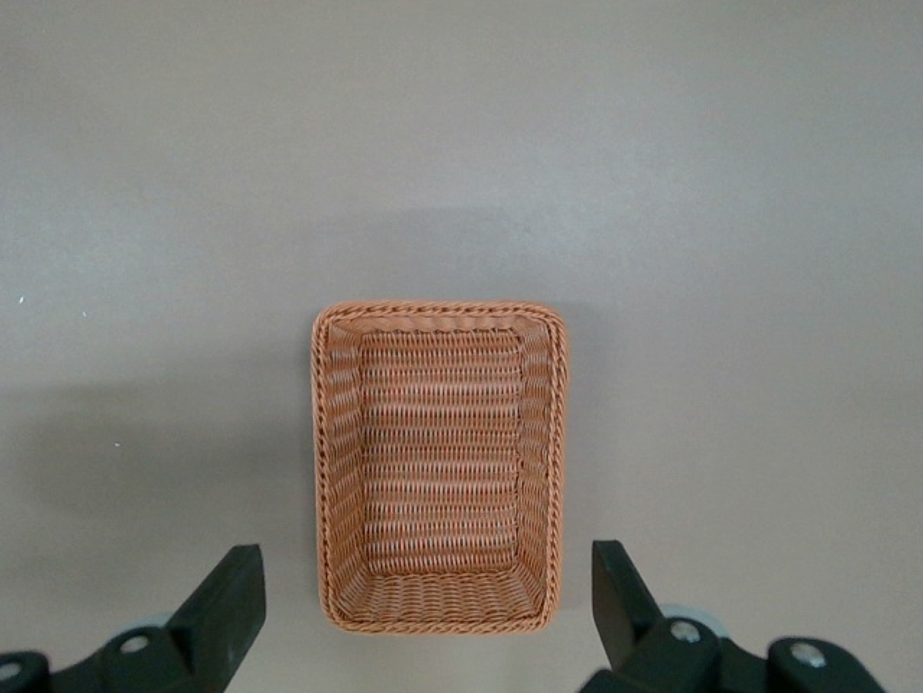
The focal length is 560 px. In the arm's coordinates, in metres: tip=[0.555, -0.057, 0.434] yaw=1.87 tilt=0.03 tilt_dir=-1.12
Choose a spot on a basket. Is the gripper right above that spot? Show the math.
Basket: at (440, 396)
Where the gripper would land: (461, 357)
Error right in the image ≈ -0.023 m
Error up in the image ≈ -0.041 m
Image right, in the arm's axes = (cos(yaw), sin(yaw)) = (cos(1.87), sin(1.87)) = (-0.295, 0.956)
Image up, in the arm's axes = (-sin(yaw), cos(yaw)) = (-0.956, -0.295)
Move = error right × image right + error up × image up = -0.023 × (-0.295, 0.956) + (-0.041) × (-0.956, -0.295) = (0.046, -0.010) m
Target = tip + move = (0.555, -0.057) + (0.046, -0.010) = (0.601, -0.067) m
Distance to move = √(0.046² + (-0.010)²) = 0.047 m
Lined up (within 0.02 m)? 0.047 ≥ 0.02, so no
